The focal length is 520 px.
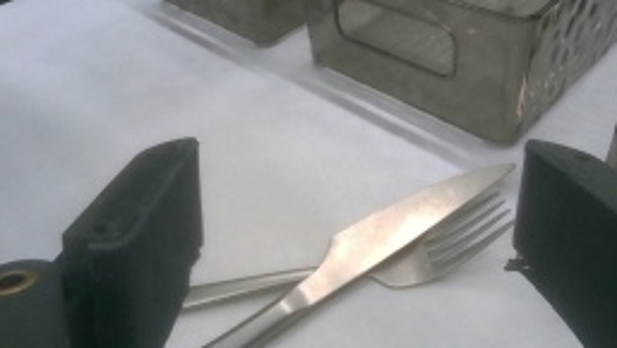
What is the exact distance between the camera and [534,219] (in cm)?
9.4

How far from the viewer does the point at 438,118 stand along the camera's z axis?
0.973 ft

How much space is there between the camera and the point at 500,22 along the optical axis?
0.226m

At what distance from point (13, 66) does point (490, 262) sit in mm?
377

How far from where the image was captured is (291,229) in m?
0.253

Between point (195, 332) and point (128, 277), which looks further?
point (195, 332)

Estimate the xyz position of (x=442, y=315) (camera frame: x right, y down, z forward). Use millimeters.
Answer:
(54, 56, 212)

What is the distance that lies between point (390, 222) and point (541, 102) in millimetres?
111

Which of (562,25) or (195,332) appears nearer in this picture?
(195,332)

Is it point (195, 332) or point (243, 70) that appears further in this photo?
point (243, 70)

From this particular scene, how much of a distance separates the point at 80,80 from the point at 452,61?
26.7 centimetres

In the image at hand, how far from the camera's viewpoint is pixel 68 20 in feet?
1.478

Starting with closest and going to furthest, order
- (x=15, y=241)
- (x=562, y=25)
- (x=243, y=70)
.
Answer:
(x=562, y=25), (x=15, y=241), (x=243, y=70)

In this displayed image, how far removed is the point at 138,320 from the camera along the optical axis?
0.069 m

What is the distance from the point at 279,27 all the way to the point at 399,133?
136 millimetres

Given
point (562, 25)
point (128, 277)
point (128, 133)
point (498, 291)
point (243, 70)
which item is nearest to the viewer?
point (128, 277)

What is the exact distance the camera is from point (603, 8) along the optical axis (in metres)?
0.279

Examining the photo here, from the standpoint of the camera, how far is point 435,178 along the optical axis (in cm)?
26.6

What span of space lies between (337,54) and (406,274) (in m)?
0.159

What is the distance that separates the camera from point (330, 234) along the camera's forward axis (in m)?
0.248

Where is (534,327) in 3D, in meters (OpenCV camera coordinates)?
(0.087, 0.059, 0.204)

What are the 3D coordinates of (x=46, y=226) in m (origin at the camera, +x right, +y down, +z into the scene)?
(-0.137, 0.027, 0.276)
